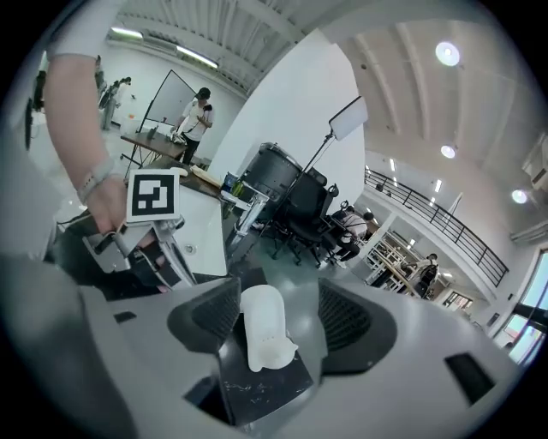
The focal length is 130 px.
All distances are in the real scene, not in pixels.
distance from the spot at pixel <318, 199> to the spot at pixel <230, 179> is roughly 1.38 meters
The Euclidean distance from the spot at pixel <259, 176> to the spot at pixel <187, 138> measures 1.59 meters.
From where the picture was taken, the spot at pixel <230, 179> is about 0.78 meters away.
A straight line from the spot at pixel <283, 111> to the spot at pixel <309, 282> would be 2.01 meters long.
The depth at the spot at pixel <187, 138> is 1.76 meters.
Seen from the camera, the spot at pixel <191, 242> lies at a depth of 0.48 meters.
